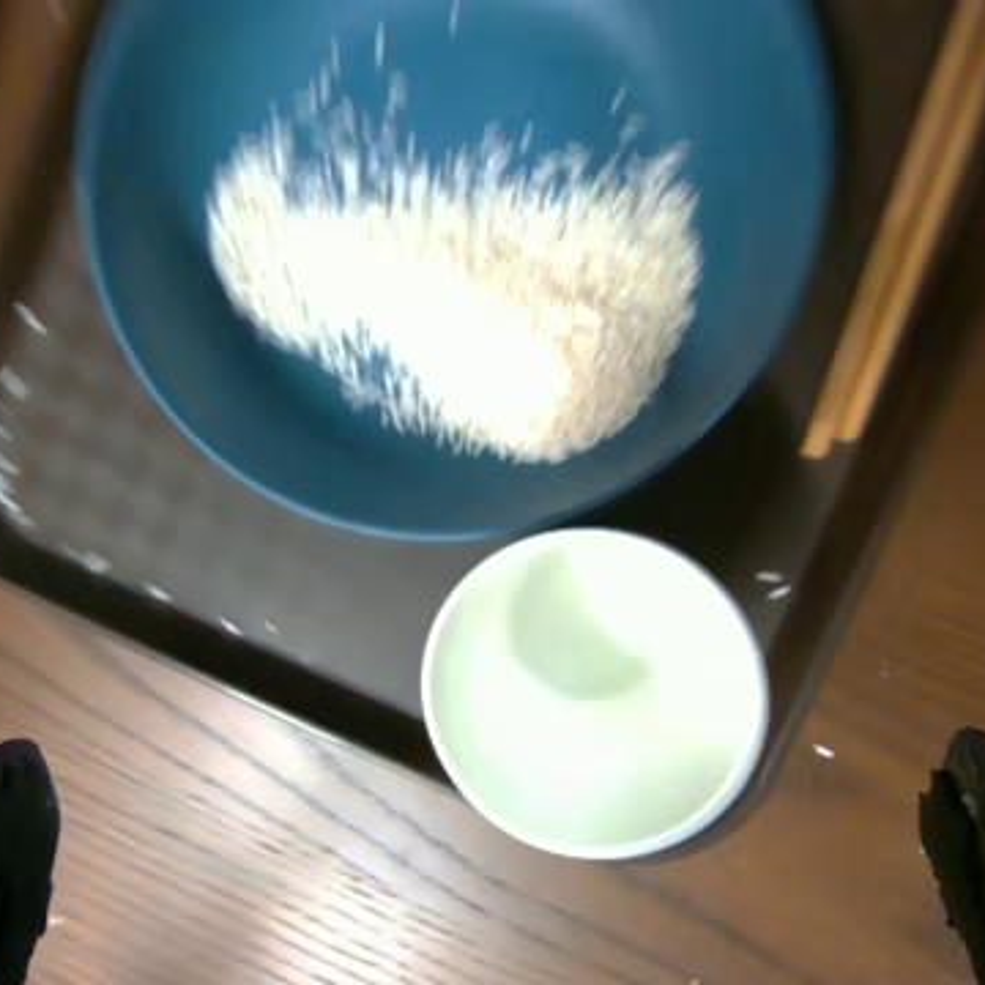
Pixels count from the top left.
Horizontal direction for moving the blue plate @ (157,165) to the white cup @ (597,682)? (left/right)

right

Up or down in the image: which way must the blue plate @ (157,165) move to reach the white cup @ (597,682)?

down

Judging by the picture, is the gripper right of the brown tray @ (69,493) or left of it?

right

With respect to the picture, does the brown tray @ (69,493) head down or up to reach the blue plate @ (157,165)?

up

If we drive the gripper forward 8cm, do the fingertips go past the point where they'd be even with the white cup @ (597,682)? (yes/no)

no

